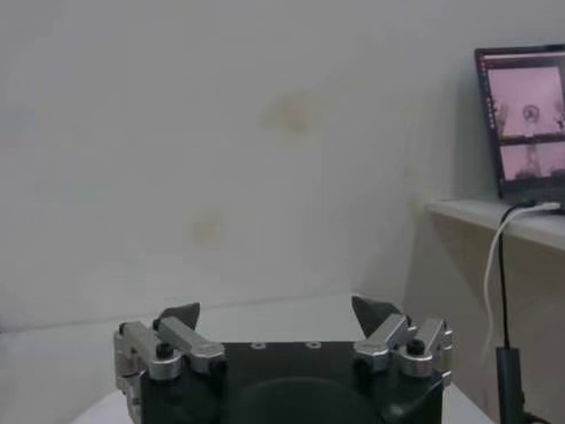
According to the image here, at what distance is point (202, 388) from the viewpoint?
0.13 metres

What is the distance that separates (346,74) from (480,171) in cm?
33.2

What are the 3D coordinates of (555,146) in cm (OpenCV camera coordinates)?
(49.7, -12.0, 72.3)

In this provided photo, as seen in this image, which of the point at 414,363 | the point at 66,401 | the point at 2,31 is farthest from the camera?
the point at 2,31

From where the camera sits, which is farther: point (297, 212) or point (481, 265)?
point (481, 265)

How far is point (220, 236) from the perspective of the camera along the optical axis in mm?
645

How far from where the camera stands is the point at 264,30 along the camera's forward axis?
2.046 ft

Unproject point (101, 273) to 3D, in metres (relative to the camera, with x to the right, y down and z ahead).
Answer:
(-0.296, 0.100, 0.602)

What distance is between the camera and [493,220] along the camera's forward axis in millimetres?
577

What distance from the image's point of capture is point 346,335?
0.55 m

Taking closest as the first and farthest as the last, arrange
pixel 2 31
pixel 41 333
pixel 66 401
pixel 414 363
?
pixel 414 363 < pixel 66 401 < pixel 2 31 < pixel 41 333

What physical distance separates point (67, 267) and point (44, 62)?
31.4cm

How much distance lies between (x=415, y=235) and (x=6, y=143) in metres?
0.71

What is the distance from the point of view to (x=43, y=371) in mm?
481

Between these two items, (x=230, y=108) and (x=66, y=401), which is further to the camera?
(x=230, y=108)

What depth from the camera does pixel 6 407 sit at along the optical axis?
0.41m

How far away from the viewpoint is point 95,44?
56.0cm

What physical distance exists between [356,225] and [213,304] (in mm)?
295

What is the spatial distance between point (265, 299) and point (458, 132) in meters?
0.48

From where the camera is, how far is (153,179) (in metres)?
0.60

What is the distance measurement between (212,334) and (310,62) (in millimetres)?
468

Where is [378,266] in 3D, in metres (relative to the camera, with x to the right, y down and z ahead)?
(0.181, 0.103, 0.733)
